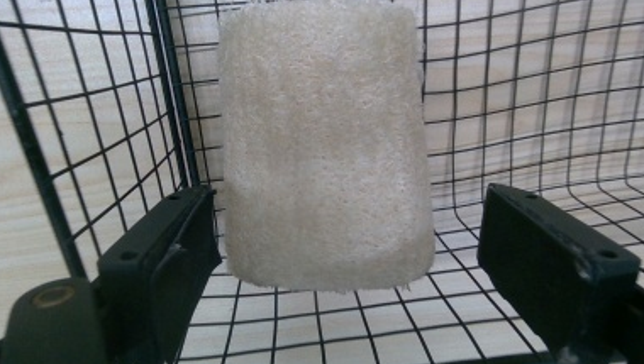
* **range to point x=400, y=83:** 9.0 cm
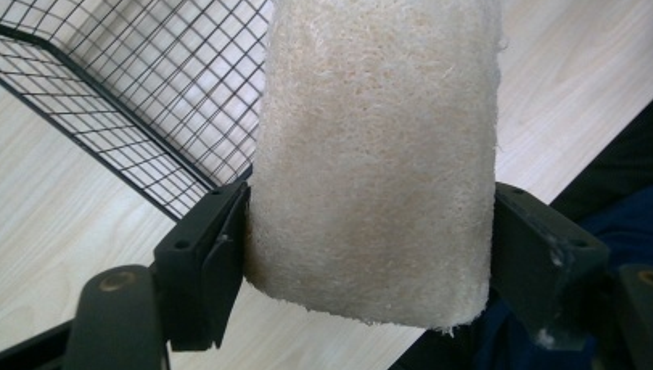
* **range to point x=28, y=132:** 23.3 cm
